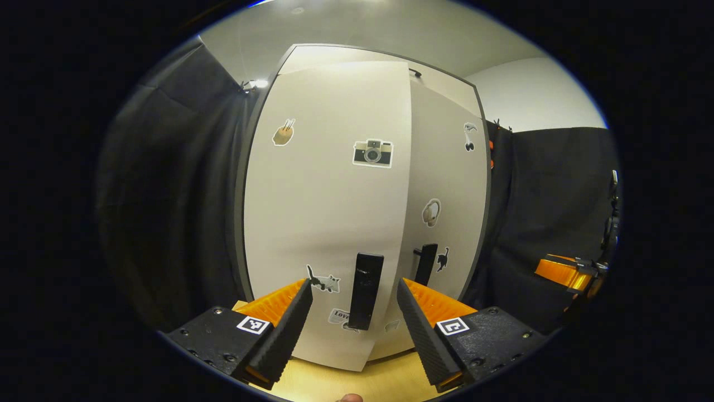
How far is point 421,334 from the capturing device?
68mm

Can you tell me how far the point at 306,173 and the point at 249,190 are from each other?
0.311ft

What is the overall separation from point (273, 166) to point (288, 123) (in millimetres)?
72

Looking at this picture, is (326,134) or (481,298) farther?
(481,298)

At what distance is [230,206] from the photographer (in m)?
0.818

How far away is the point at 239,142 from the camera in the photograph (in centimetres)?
81.9

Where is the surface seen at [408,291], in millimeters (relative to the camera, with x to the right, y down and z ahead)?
(39, 76, 117)

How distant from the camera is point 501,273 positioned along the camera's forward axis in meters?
0.641

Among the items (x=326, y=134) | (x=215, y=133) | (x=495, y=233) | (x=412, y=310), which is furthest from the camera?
(x=495, y=233)

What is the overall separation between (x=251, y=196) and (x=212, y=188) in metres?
0.742

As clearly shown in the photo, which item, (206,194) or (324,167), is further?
(206,194)

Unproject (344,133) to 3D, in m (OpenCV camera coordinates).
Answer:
(-0.016, -0.099, 0.204)

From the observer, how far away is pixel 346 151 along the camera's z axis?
8.07 inches

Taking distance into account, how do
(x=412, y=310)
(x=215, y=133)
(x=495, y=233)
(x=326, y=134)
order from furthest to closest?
(x=495, y=233) → (x=215, y=133) → (x=326, y=134) → (x=412, y=310)

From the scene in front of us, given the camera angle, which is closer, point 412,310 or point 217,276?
point 412,310

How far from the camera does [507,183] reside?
814mm

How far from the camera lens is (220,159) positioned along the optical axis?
0.705m

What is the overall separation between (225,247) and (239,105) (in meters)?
0.948

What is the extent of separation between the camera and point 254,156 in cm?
21.9

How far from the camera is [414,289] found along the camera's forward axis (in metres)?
0.118

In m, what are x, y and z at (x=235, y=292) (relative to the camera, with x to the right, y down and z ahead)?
(-0.762, 0.628, 0.799)

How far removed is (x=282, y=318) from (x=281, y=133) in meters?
0.238

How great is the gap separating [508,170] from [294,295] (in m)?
1.290
